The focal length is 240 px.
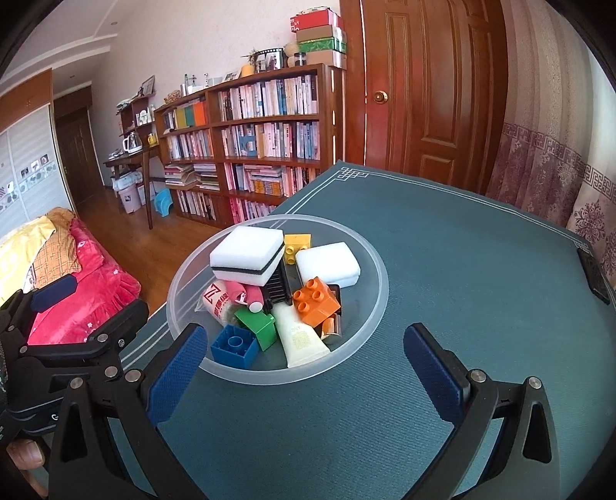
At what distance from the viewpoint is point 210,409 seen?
15.5 centimetres

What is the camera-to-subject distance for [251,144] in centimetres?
128.9

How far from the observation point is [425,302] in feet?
0.745

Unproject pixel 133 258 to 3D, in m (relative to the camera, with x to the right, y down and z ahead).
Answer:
(-1.388, 0.012, 1.565)

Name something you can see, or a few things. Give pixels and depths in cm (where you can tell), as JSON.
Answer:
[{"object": "blue brick", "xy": [233, 346], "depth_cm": 17.5}, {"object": "orange brick", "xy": [318, 302], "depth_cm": 19.5}, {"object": "dark phone-like slab", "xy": [595, 279]}, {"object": "clear plastic bowl", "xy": [379, 292]}, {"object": "cream tube", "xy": [300, 339], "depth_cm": 18.9}, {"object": "yellow brick", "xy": [297, 242], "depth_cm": 26.9}]

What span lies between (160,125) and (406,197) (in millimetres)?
2136

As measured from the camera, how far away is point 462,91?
0.693 m

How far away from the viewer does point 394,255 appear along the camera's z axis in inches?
11.42

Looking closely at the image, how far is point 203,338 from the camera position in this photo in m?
0.102

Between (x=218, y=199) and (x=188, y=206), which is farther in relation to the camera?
(x=188, y=206)

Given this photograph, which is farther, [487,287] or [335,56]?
[335,56]

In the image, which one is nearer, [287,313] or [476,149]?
[287,313]

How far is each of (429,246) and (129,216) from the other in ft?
9.838

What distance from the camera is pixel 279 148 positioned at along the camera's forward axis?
1.231 meters

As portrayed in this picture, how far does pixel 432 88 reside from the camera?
0.764 metres

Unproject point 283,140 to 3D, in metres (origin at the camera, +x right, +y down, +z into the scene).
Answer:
(-0.111, -0.641, 1.186)

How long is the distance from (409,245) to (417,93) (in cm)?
98.4

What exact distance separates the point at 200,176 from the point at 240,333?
1.785 meters
